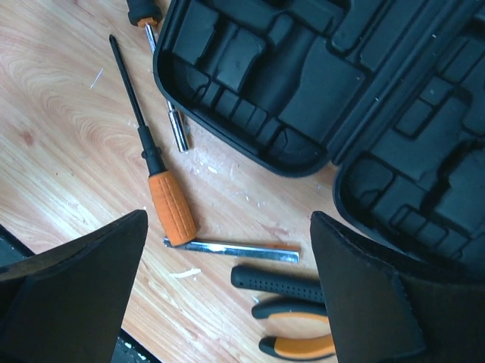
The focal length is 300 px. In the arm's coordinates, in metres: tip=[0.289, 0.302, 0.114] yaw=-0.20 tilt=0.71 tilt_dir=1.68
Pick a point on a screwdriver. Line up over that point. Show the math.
Screwdriver: at (172, 209)
Where the gripper would land: (262, 181)
Gap right in the picture ≈ -0.070 m
Gap up in the picture ≈ -0.023 m
Picture right, in the arm's axes = (cos(yaw), sin(yaw)) = (cos(-0.20), sin(-0.20)) = (0.980, -0.199)
Picture up, in the arm's axes = (-sin(yaw), cos(yaw)) = (0.199, 0.980)
Move = gap right × picture right + gap up × picture up = -0.070 × (0.980, -0.199) + (-0.023) × (0.199, 0.980) = (-0.073, -0.009) m
Target = tip + move = (0.289, 0.302) + (-0.073, -0.009) = (0.216, 0.293) m
Length of the move = √((-0.073)² + (-0.009)²) = 0.074 m
Lined up before moving (within 0.02 m)? 0.074 ≥ 0.02, so no
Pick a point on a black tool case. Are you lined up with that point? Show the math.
Black tool case: at (366, 86)
Where the gripper would land: (262, 181)
Gap right in the picture ≈ 0.071 m
Gap up in the picture ≈ 0.069 m
Picture right, in the arm's axes = (cos(yaw), sin(yaw)) = (cos(-0.20), sin(-0.20)) = (0.980, -0.199)
Picture up, in the arm's axes = (-sin(yaw), cos(yaw)) = (0.199, 0.980)
Move = gap right × picture right + gap up × picture up = 0.071 × (0.980, -0.199) + 0.069 × (0.199, 0.980) = (0.083, 0.053) m
Target = tip + move = (0.289, 0.302) + (0.083, 0.053) = (0.372, 0.355) m
Length of the move = √(0.083² + 0.053²) = 0.098 m
Lined up (within 0.02 m)? 0.098 ≥ 0.02, so no
